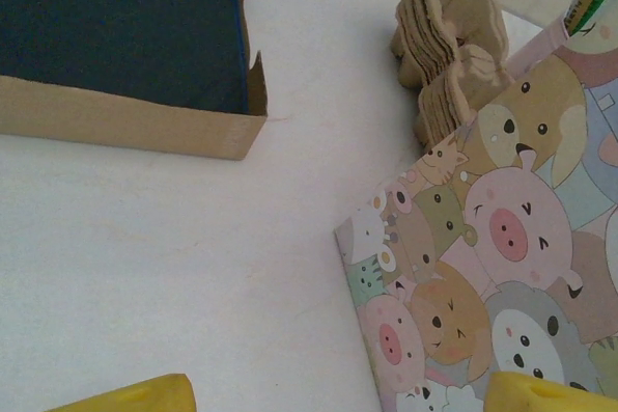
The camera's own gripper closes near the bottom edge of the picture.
Straight-line range from the fingertips to the box located at <39, 108>: 24 cm.
